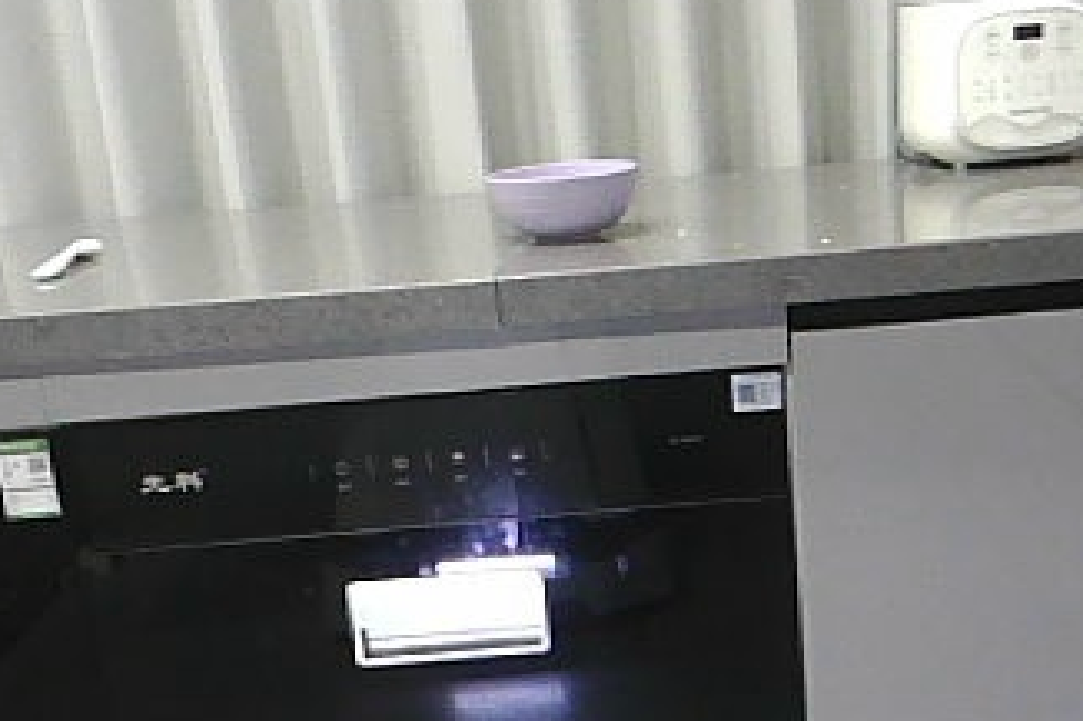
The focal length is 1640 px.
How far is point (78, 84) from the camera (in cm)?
189.6
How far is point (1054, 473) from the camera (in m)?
1.370
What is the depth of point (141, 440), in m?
1.334
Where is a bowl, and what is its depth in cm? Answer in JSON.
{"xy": [556, 201], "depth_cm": 140.5}
